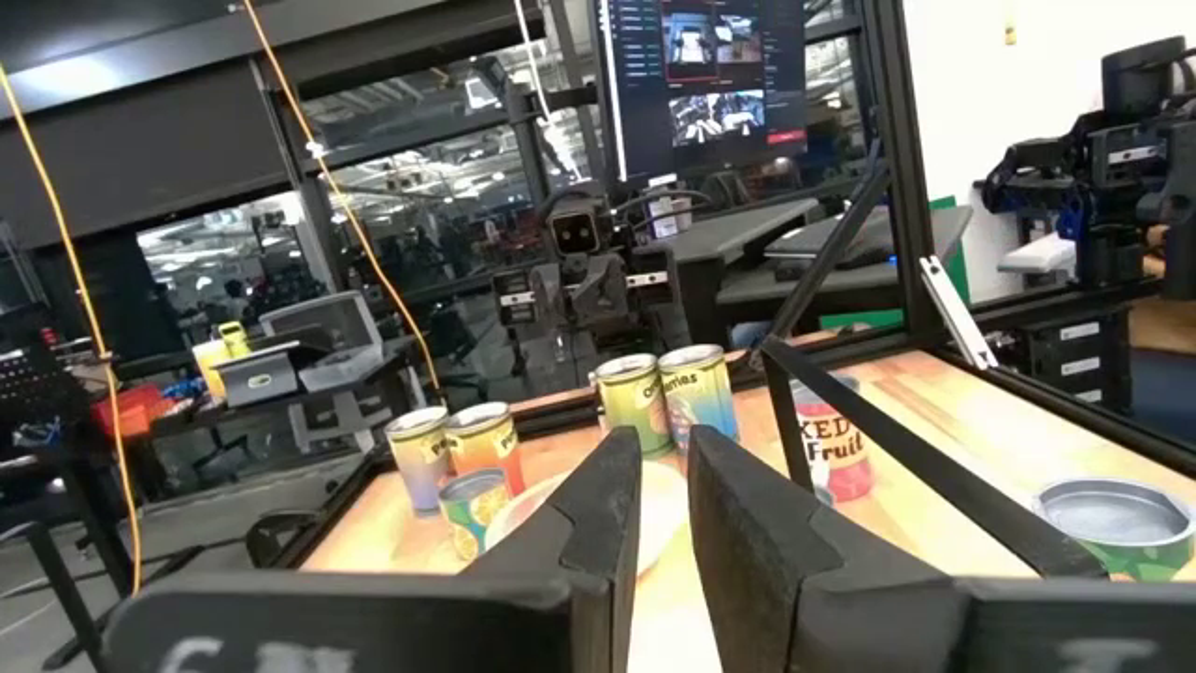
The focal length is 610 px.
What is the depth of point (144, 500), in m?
3.655
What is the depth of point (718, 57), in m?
1.087
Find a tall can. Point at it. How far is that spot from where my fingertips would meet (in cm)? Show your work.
Where the fingertips would meet: pixel (660, 448), depth ≈ 11.0 cm
Tall can: pixel (628, 374), depth ≈ 60.5 cm
Forward = object depth - fingertip depth = 60.5 - 11.0 = 49.5 cm
Right of the fingertips ≈ 1.5 cm
Down from the fingertips ≈ 1.4 cm
Straight-line distance = sqrt(forward^2 + right^2 + down^2) = sqrt(49.5^2 + 1.5^2 + 1.4^2) = 49.5 cm
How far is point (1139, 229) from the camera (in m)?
0.688
